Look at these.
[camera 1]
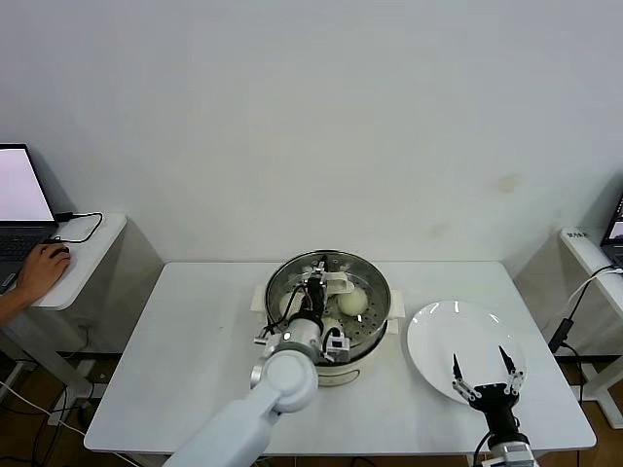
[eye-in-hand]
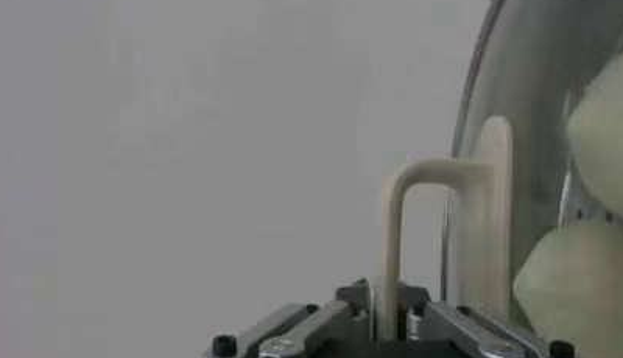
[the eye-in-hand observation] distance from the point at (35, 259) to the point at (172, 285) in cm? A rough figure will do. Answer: 12cm
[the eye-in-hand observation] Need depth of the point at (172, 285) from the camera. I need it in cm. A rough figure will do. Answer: 47cm
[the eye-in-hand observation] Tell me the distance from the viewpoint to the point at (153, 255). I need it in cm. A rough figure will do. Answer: 47cm
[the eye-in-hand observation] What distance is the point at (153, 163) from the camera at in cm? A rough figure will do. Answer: 48cm
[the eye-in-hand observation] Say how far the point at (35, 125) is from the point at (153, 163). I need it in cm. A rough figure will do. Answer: 11cm
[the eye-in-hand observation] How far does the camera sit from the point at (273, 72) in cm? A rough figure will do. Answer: 48cm
